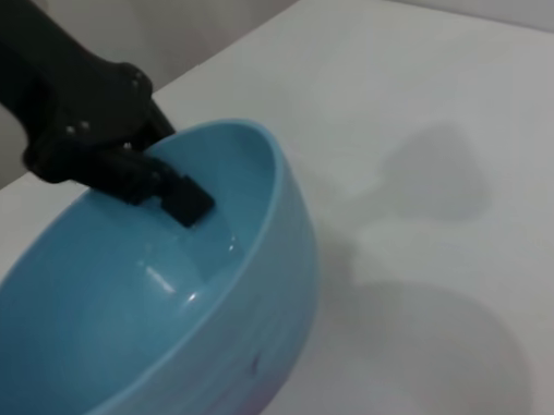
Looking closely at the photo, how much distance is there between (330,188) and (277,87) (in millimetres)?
187

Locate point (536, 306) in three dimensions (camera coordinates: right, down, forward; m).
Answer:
(0.117, 0.045, 0.301)

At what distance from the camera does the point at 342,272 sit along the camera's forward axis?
1.207 feet

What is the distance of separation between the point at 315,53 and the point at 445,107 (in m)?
0.19

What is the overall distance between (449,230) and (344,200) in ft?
0.26

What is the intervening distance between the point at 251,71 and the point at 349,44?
10.1cm

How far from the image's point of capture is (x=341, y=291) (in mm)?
356

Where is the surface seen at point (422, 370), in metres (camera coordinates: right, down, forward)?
(0.065, 0.074, 0.297)

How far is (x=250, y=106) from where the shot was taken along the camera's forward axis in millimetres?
585

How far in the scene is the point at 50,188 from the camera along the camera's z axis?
61.8cm

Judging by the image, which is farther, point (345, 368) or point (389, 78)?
point (389, 78)

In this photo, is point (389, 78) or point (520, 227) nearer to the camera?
point (520, 227)

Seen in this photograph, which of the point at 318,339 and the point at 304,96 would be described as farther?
the point at 304,96

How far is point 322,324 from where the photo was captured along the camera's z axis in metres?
0.34

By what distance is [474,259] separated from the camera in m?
0.34

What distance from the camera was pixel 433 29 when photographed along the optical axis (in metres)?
0.56

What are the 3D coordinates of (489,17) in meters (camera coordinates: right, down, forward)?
(0.170, -0.153, 0.539)

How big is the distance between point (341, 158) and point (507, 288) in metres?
0.17

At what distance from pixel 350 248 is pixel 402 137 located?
4.27 inches

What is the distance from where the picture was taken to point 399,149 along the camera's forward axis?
0.44 metres

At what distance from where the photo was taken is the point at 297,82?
1.921ft
